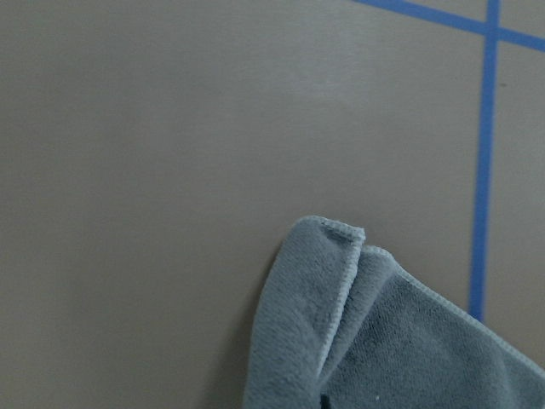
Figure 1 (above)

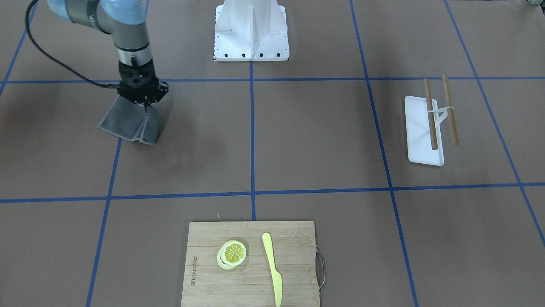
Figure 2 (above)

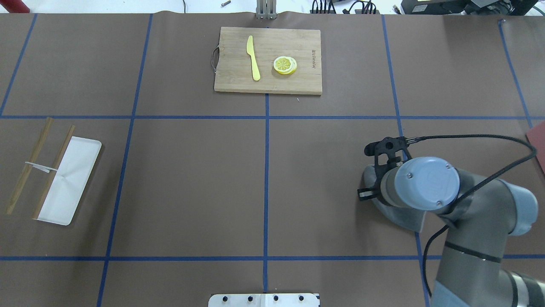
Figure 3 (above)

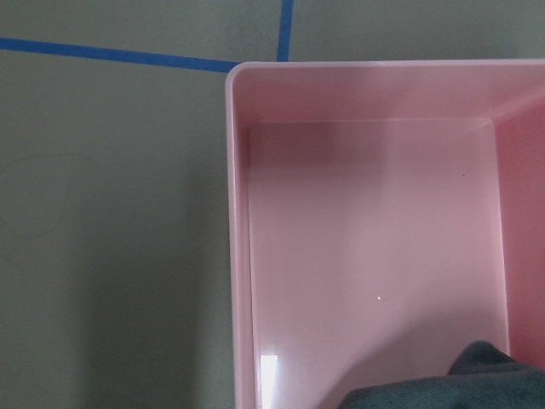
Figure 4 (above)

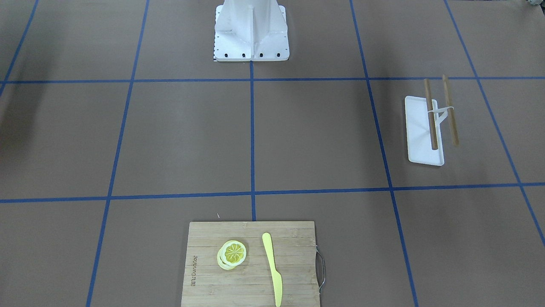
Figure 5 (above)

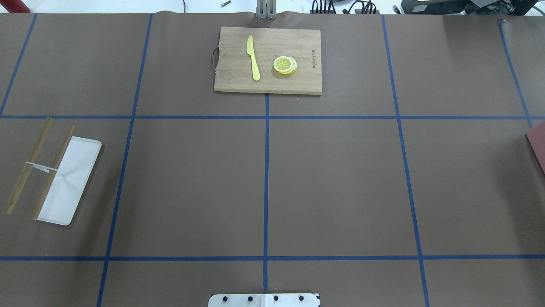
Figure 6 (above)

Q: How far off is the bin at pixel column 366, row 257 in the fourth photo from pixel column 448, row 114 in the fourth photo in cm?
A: 14.3
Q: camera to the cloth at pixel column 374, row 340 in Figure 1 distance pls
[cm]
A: 21.4
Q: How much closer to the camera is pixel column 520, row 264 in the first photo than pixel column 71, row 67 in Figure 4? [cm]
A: 8.7
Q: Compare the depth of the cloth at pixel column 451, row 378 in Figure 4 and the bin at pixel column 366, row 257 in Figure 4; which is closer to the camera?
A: cloth
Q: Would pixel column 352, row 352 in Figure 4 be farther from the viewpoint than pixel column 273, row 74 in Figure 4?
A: Yep.
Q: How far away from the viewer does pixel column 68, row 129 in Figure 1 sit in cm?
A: 22.0
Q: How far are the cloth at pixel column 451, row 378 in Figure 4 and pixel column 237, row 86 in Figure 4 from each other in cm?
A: 24.8
